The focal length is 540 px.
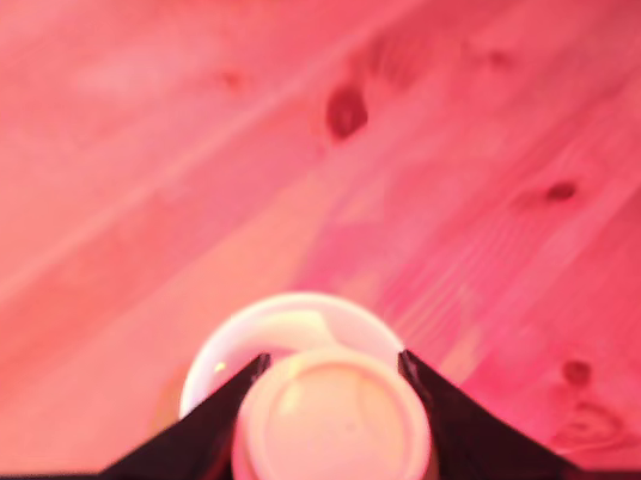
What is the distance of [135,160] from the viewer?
302mm

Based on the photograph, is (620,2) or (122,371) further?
(620,2)

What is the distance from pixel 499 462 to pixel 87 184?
0.270 meters

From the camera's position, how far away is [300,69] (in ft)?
1.118

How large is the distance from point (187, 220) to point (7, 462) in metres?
0.138

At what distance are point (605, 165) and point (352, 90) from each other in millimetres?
159

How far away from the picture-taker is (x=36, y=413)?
9.49 inches

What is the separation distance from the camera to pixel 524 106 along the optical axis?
34.3 cm

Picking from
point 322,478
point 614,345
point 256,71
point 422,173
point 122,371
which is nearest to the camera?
point 322,478

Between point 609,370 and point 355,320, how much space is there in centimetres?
15.9

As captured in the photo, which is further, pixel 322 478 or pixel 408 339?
pixel 408 339

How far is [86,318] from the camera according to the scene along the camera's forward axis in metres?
0.262

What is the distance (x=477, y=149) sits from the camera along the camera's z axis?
326mm

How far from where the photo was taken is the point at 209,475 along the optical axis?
0.262 ft

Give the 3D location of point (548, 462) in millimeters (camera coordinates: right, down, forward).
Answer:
(33, 32, 78)

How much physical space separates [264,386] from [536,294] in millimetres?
236

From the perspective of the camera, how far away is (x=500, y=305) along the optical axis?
0.285m

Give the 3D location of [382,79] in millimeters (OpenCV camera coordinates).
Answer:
(39, -101, 343)

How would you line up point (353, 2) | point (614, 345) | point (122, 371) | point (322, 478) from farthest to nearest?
point (353, 2) → point (614, 345) → point (122, 371) → point (322, 478)

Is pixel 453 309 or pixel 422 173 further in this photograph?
pixel 422 173

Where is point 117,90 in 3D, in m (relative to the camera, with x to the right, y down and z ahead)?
(-0.120, -0.089, 0.321)

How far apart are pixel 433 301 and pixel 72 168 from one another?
0.683 feet

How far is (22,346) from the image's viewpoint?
0.253m
